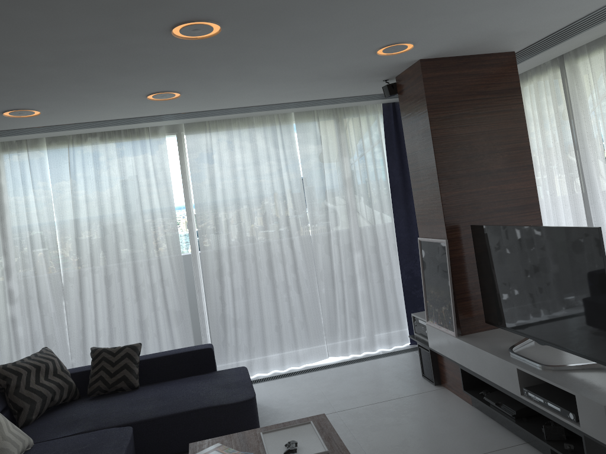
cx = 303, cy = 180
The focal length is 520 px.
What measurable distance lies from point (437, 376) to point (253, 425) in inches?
60.7

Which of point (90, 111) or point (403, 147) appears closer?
point (90, 111)

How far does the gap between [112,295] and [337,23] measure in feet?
11.5

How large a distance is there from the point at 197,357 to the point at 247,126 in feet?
7.36

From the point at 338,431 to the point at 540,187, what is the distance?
302cm

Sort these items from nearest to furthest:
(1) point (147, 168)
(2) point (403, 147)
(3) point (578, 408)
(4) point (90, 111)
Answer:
1. (3) point (578, 408)
2. (4) point (90, 111)
3. (1) point (147, 168)
4. (2) point (403, 147)

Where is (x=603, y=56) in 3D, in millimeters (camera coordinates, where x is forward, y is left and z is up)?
(4119, -2371, 978)

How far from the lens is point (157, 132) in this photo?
5.16 m

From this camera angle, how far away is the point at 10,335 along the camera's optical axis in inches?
189

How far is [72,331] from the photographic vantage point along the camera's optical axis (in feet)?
16.0

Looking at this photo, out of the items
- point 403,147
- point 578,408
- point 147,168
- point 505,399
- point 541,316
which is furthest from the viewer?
point 403,147

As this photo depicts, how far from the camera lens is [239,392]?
3.85 metres

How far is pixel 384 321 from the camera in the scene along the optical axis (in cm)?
539

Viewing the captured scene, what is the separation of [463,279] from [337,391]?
1.50m

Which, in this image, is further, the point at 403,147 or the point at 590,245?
the point at 403,147

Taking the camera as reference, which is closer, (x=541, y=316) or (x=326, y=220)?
(x=541, y=316)

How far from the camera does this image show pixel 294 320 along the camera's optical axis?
523 centimetres

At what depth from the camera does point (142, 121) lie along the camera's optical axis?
15.5 ft

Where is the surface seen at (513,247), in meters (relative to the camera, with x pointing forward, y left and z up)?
(3.27, -1.32, -0.42)

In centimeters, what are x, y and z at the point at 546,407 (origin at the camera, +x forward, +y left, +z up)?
(282, -132, -123)

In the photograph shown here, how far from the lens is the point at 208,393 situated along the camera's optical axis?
12.7ft

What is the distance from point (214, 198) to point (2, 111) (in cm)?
200

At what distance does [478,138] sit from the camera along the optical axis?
392 centimetres
